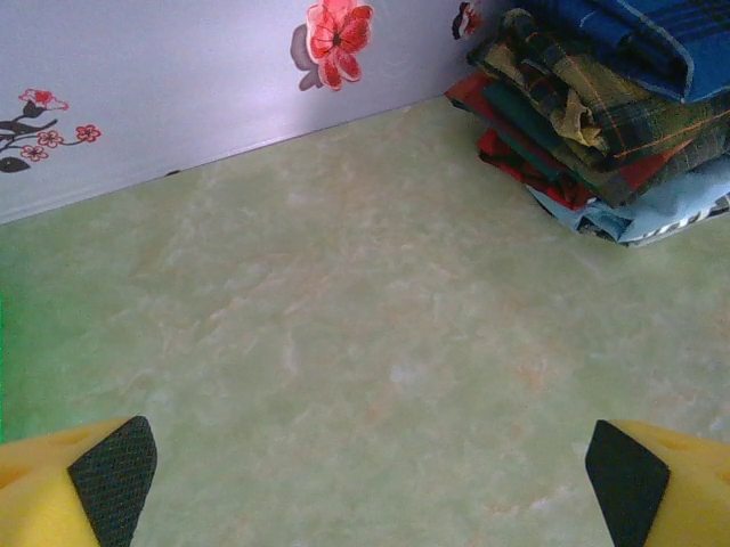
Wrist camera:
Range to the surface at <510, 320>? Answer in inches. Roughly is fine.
Approximately 17 inches
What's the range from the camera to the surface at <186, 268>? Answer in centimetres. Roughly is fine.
Approximately 44 centimetres
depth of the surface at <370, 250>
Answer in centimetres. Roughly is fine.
Approximately 46 centimetres
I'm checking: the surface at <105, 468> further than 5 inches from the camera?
No
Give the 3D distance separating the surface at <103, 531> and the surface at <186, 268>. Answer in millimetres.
Approximately 393 millimetres
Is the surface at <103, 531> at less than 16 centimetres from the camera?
Yes
